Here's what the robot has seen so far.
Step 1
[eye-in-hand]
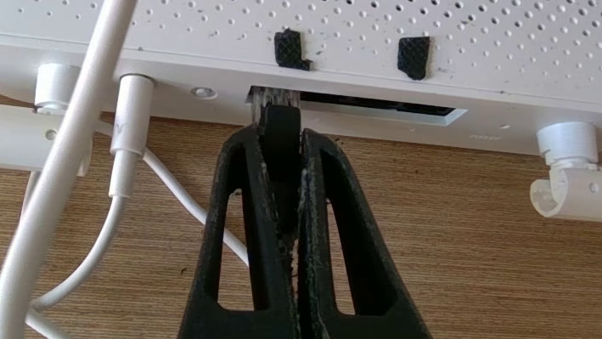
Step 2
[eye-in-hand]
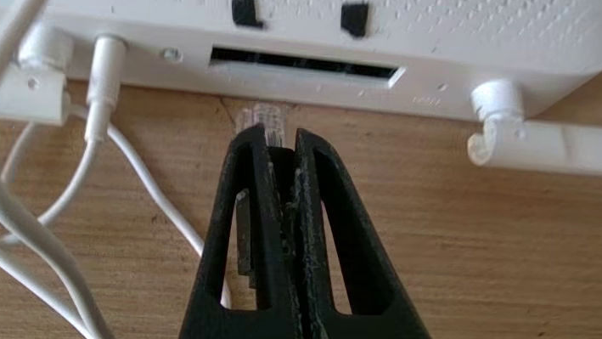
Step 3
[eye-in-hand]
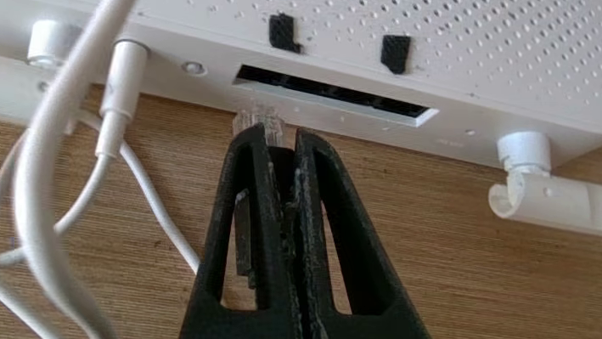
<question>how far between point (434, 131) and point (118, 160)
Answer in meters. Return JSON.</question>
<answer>{"result_m": 0.091}</answer>
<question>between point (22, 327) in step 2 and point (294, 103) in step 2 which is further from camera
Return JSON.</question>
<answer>{"result": "point (294, 103) in step 2"}</answer>
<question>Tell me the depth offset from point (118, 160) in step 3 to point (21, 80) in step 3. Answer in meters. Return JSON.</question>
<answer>{"result_m": -0.030}</answer>
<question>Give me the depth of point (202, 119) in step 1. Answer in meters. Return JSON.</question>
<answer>{"result_m": 0.153}</answer>
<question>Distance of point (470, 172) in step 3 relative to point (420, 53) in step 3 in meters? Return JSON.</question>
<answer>{"result_m": 0.056}</answer>
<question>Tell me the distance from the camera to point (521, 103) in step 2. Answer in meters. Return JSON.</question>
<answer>{"result_m": 0.170}</answer>
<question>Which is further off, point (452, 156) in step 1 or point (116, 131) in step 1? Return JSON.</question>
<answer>{"result": "point (452, 156) in step 1"}</answer>
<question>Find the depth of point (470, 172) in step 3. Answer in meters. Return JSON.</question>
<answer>{"result_m": 0.187}</answer>
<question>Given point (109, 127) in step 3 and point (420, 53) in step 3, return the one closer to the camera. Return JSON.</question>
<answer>{"result": "point (109, 127) in step 3"}</answer>
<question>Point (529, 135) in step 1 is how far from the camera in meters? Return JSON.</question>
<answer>{"result_m": 0.162}</answer>
